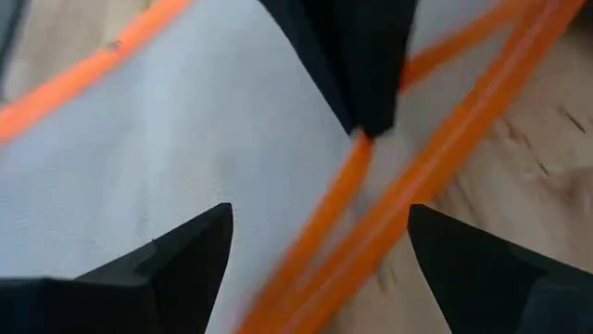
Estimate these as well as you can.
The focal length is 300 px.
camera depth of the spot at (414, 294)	11.5 cm
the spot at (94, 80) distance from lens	22.0 cm
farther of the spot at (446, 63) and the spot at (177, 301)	The spot at (446, 63)
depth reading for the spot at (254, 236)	14.1 cm
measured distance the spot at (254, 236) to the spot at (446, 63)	12.7 cm
